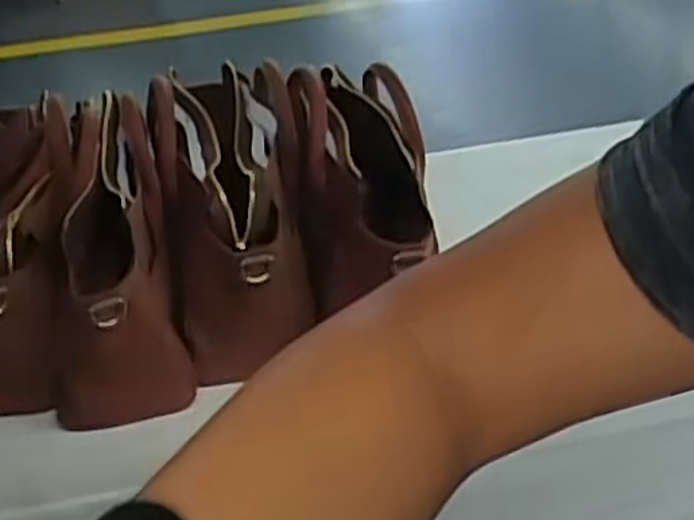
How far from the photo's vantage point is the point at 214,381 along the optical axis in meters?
0.850

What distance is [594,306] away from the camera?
311 millimetres

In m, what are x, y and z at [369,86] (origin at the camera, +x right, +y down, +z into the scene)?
(0.020, -0.162, 0.850)

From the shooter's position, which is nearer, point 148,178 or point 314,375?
point 314,375

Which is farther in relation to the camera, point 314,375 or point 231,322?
point 231,322

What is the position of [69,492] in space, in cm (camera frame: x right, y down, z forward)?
(-22.7, 19.0, 73.0)

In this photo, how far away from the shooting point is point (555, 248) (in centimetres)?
32.8

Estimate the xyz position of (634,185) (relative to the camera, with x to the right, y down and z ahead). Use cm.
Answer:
(9.2, -2.5, 31.0)

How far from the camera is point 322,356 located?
0.351 m

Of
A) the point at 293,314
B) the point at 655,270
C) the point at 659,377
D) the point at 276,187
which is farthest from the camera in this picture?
the point at 293,314

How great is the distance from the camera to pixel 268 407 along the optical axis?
13.12 inches

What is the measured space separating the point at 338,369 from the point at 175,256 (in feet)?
1.330

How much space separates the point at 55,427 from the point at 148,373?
0.323ft

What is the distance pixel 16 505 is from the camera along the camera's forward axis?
0.715 m

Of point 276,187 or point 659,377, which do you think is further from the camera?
point 276,187

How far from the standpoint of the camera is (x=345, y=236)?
0.753 m

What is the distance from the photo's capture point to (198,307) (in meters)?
0.776

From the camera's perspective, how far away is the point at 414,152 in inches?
31.18

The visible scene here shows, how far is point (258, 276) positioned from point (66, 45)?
89.71 inches

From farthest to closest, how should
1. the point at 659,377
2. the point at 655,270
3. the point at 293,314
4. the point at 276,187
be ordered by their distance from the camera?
the point at 293,314
the point at 276,187
the point at 659,377
the point at 655,270

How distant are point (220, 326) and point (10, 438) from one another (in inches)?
8.27

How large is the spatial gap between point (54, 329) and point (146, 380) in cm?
10.4

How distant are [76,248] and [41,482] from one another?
0.215 metres
